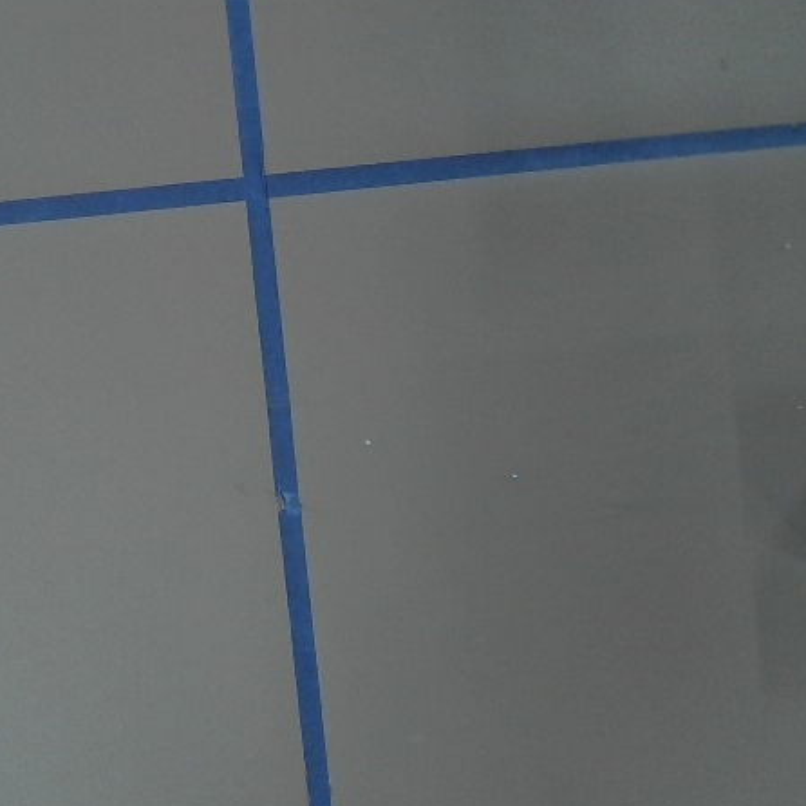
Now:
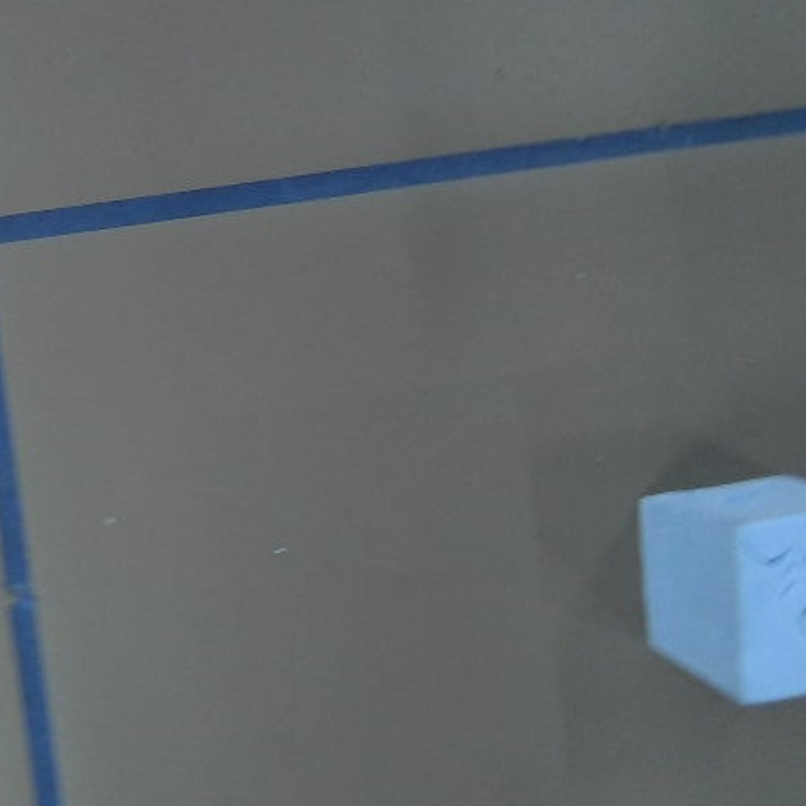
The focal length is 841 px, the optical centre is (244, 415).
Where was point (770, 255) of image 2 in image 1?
out of view
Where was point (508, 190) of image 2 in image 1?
[727, 164]
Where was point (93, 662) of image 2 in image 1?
[344, 566]
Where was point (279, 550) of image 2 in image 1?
[511, 476]
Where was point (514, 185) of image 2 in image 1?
[732, 160]
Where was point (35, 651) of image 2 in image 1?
[295, 554]
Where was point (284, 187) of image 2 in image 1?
[530, 155]
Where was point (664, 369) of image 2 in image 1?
out of view
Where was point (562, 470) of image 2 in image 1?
[767, 416]
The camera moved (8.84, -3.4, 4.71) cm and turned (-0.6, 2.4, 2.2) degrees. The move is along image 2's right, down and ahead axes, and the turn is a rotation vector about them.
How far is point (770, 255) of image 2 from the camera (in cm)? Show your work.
Same point in image 1: out of view, so can't triangulate
Estimated depth ≈ 33.3 cm
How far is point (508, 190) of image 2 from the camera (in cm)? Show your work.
Same point in image 1: (727, 164)
Lens distortion: small
With the camera's turn undone = (727, 164) rotated by (0.6, -2.4, -2.2) degrees = (673, 143)
Shift in x = 673 - 508 = 165 px
Pixels from centre = 673 - 244 = 429 px
Depth = (focal length · move right - pixels from centre · move ahead) / shift = (841 · 8.84 - 429 · 4.71) / 165 = (7434.44 - 2020.59) / 165 = 5413.85 / 165 = 32.8 cm
